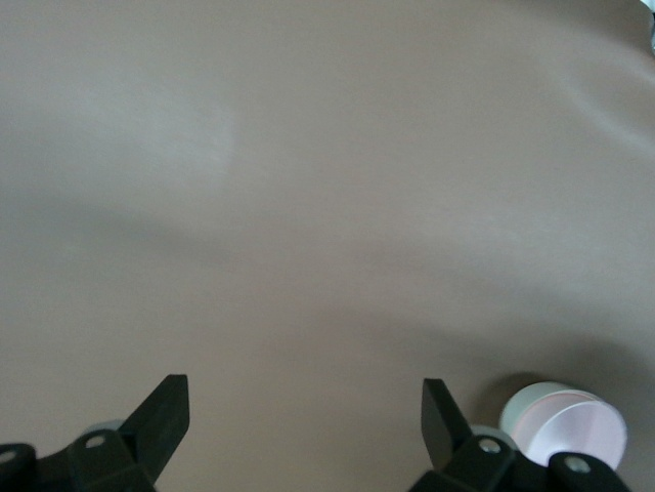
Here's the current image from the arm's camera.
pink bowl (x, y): [575, 429]
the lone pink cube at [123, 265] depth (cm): Not in view
